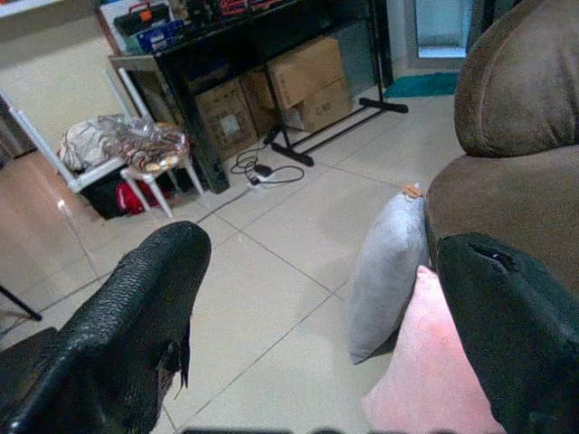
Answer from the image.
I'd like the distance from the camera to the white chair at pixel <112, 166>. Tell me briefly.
1.789 meters.
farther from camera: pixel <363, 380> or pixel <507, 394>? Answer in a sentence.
Pixel <363, 380> is further.
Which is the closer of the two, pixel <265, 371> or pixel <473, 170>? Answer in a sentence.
Pixel <473, 170> is in front.
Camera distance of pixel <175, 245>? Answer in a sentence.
Pixel <175, 245> sits about 0.082 meters away.
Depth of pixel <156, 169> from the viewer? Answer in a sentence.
It's 1.592 meters away.
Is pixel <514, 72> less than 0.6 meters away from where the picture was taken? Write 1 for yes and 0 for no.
0
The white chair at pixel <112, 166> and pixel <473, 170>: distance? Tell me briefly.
approx 1.619 meters
